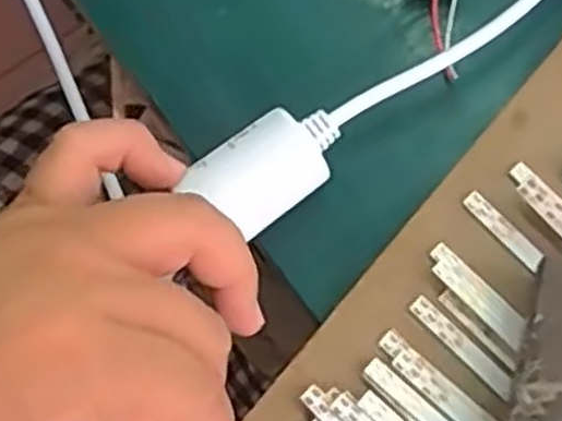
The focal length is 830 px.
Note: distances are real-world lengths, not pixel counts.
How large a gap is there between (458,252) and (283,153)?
0.064 metres

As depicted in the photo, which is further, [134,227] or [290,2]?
[290,2]

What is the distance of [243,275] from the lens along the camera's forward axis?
0.807 ft

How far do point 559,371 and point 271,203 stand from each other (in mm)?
100

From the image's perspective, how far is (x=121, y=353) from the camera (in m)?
0.206

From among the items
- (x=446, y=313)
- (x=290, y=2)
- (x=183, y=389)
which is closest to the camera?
(x=183, y=389)

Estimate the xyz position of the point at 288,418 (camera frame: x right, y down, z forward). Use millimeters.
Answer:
(3, 62, 254)

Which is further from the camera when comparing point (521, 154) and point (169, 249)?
point (521, 154)

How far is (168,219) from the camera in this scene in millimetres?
232

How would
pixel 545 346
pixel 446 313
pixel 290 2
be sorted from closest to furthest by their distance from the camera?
1. pixel 545 346
2. pixel 446 313
3. pixel 290 2

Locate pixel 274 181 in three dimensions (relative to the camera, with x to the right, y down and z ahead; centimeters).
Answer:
(-0.2, -0.9, 26.2)

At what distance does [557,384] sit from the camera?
0.229 meters

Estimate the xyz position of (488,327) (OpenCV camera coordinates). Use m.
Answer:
(0.064, 0.036, 0.254)

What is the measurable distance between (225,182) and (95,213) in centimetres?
4.4

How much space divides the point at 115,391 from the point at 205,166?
0.081 m

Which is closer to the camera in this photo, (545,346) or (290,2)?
(545,346)

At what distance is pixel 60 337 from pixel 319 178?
9.9cm

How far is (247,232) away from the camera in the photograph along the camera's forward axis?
0.865 ft

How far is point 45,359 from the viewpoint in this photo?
198 millimetres

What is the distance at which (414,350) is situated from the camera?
25.5cm

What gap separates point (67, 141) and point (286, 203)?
0.227ft

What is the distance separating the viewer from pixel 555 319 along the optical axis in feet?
0.766

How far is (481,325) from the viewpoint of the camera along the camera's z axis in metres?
0.255
